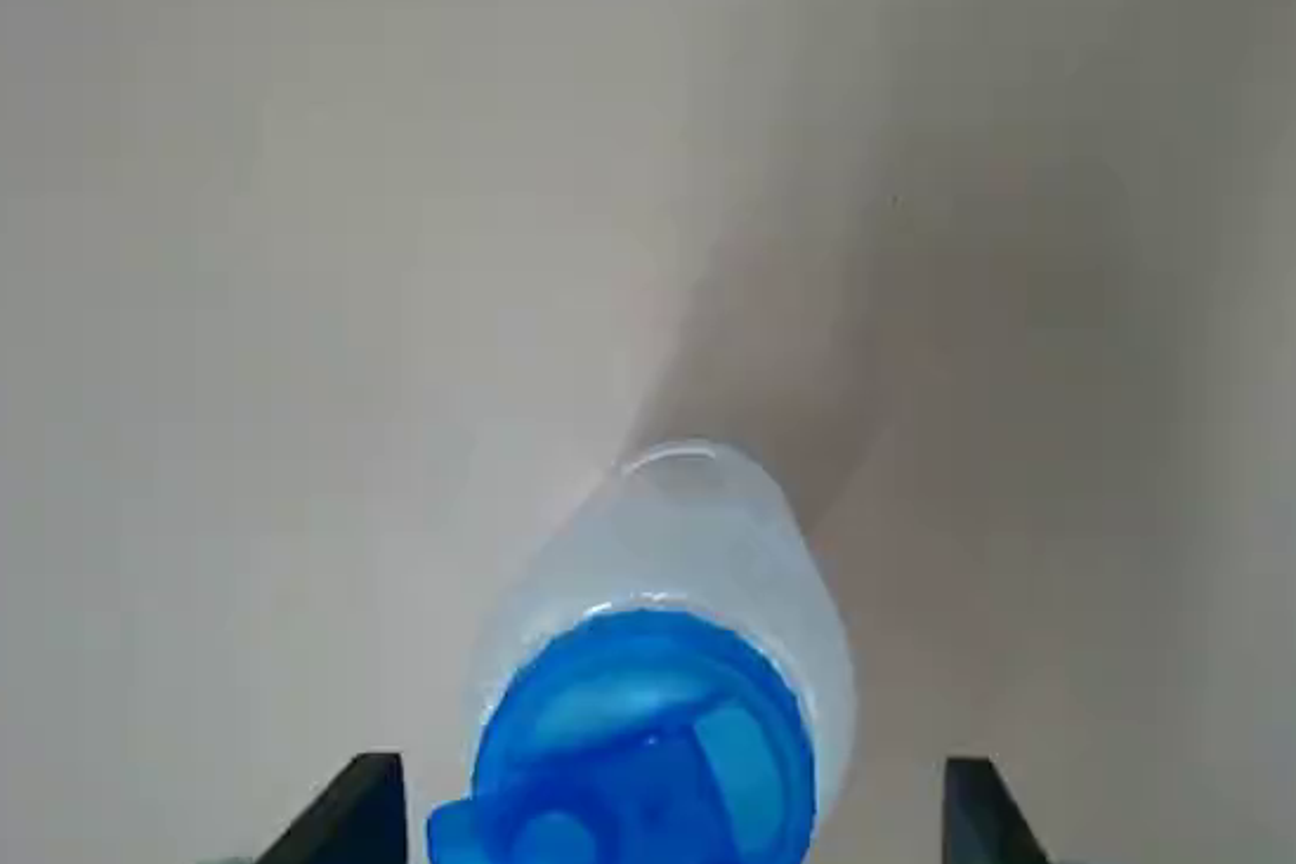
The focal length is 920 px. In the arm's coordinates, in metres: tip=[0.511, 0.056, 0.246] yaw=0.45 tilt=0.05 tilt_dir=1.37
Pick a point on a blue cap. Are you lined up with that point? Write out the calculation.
Blue cap: at (636, 787)
Going straight down, the gripper lands at: (680, 770)
Offset right in the image ≈ -0.008 m
Offset up in the image ≈ 0.000 m
Image right, in the arm's axes = (cos(yaw), sin(yaw)) = (cos(0.45), sin(0.45)) = (0.900, 0.435)
Image up, in the arm's axes = (-sin(yaw), cos(yaw)) = (-0.435, 0.900)
Move = offset right × image right + offset up × image up = -0.008 × (0.900, 0.435) + 0.000 × (-0.435, 0.900) = (-0.007, -0.003) m
New position = tip + move = (0.511, 0.056) + (-0.007, -0.003) = (0.504, 0.053) m
Distance to move = √((-0.007)² + (-0.003)²) = 0.008 m
Lined up (within 0.02 m)? 0.008 < 0.02, so yes
